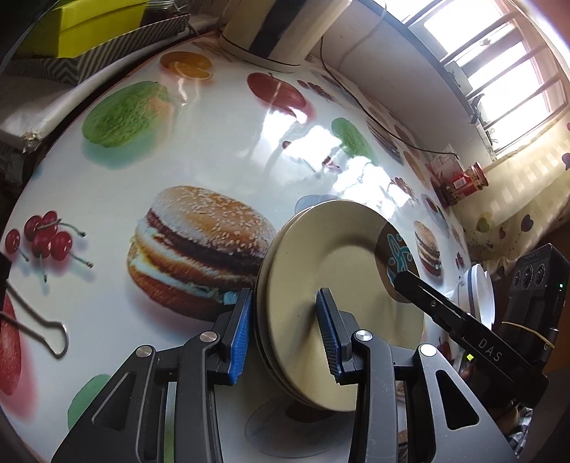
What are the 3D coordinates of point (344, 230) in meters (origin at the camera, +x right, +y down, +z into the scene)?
(0.042, -0.006, 0.147)

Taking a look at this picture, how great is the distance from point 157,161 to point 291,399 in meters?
0.186

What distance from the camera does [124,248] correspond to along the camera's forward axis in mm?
102

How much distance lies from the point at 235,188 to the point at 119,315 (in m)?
0.114

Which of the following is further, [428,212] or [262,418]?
[428,212]

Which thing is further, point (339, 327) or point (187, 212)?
point (187, 212)

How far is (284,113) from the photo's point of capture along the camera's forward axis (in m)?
0.213

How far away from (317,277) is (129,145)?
0.524 feet

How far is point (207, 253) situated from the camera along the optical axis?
0.417 feet

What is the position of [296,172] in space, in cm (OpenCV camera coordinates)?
(1.1, -5.9, 18.8)

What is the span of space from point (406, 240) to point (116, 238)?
11.54 inches

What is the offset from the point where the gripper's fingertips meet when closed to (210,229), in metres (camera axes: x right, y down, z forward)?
(-0.046, -0.041, 0.003)

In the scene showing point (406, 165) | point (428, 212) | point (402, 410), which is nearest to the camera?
point (402, 410)

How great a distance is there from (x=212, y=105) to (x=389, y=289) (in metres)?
0.225

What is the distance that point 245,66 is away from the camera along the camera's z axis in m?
0.220

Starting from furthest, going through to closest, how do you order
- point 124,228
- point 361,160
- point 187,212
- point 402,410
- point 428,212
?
point 428,212
point 361,160
point 402,410
point 187,212
point 124,228

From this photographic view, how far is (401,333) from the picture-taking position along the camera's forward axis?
149 mm

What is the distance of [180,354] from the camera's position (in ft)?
0.220

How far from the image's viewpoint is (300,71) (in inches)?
11.59

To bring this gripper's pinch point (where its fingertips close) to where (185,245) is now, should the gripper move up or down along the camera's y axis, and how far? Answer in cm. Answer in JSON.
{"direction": "up", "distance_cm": 3.1}

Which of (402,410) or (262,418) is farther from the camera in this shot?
(402,410)

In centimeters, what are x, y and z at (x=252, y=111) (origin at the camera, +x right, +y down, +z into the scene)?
(-3.1, -12.7, 19.1)

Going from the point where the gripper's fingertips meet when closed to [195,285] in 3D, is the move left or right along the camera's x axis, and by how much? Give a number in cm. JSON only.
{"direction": "left", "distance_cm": 5.1}

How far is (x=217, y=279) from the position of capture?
0.410 feet

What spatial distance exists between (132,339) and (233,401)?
0.222ft

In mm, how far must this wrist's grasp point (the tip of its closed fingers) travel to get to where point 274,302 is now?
29

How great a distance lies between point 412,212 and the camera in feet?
0.944
